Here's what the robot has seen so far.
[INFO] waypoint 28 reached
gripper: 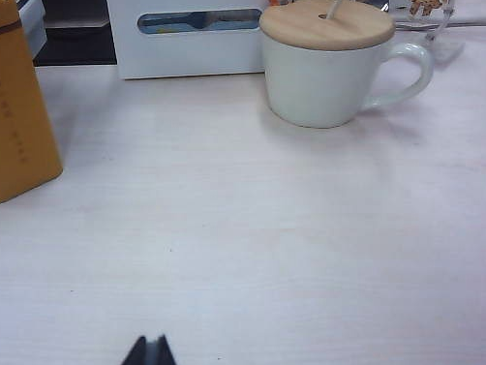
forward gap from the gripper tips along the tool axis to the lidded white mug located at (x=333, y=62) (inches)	10.1
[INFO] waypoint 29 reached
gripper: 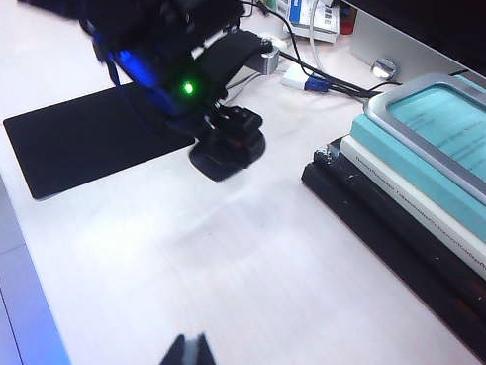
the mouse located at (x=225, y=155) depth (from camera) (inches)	17.4
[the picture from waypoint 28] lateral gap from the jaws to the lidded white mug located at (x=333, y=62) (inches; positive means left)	-4.1
